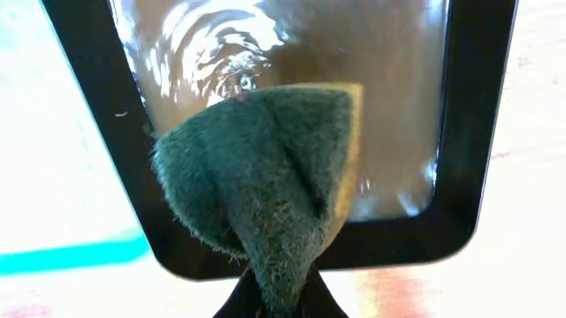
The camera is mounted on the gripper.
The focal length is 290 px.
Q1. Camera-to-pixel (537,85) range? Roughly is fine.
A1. 16 cm

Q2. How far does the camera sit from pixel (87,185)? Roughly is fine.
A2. 20 cm

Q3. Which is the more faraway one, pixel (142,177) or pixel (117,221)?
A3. pixel (117,221)

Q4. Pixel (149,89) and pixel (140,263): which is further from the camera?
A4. pixel (140,263)

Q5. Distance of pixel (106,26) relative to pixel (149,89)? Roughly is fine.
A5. 4 cm

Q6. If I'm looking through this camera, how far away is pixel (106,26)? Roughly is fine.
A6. 15 cm

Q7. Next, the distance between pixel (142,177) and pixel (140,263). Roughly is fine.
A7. 11 cm

